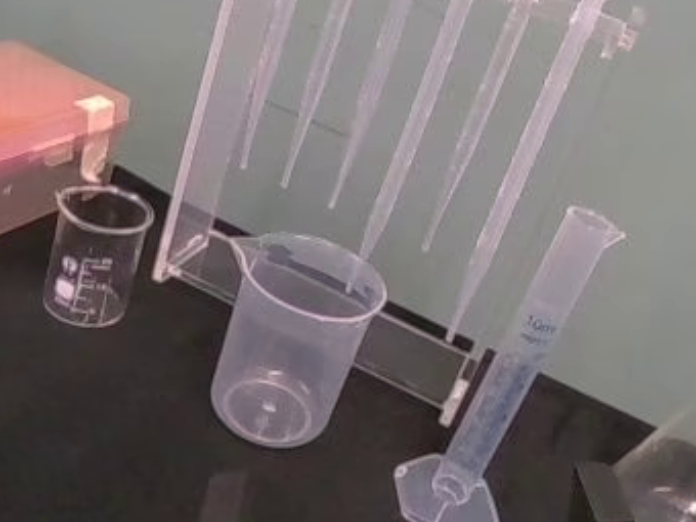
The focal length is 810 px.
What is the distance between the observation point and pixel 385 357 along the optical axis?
1.261 feet

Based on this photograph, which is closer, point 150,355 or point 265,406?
point 265,406

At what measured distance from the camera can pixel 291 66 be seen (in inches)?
26.84

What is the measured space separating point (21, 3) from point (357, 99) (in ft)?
1.15

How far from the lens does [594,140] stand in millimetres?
606

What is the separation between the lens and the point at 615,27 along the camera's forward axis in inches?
11.49

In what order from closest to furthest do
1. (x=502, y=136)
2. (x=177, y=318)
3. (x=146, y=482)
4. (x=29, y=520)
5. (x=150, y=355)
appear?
1. (x=29, y=520)
2. (x=146, y=482)
3. (x=150, y=355)
4. (x=177, y=318)
5. (x=502, y=136)

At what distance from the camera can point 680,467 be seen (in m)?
0.32

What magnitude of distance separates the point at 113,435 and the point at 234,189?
46.5 cm

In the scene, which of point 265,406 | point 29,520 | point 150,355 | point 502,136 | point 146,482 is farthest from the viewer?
point 502,136

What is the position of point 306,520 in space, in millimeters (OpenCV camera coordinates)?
(-15, 92, 293)

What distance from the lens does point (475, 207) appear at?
0.61 meters

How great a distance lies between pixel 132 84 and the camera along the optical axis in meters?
0.74

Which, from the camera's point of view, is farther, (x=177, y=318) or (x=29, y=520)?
(x=177, y=318)

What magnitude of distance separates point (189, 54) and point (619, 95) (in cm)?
36.8

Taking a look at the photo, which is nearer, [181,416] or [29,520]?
[29,520]

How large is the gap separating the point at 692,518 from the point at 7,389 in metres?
0.27

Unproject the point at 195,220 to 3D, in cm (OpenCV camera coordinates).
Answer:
(-7.3, -2.0, 38.8)

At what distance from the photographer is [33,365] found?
0.32m

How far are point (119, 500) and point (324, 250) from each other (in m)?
0.12

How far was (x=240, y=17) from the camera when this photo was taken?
0.33 metres

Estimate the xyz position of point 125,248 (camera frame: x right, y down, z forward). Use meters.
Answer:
(-0.090, -0.005, 0.330)

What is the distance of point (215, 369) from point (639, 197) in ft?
1.30
